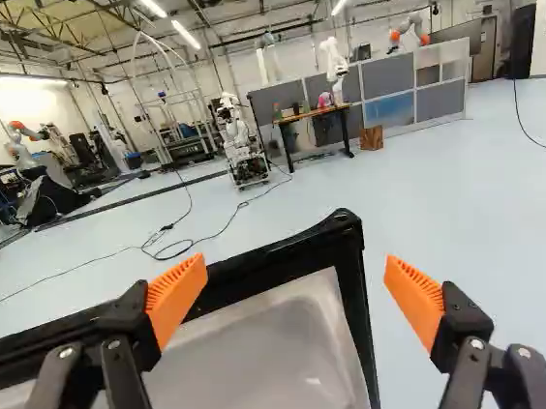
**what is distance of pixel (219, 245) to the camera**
~195.2 cm.

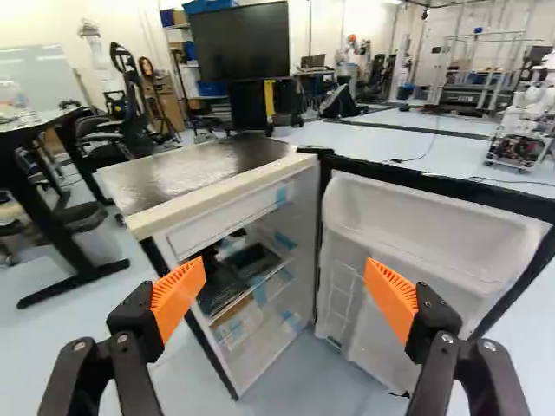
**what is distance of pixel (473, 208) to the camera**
~36.7 cm.

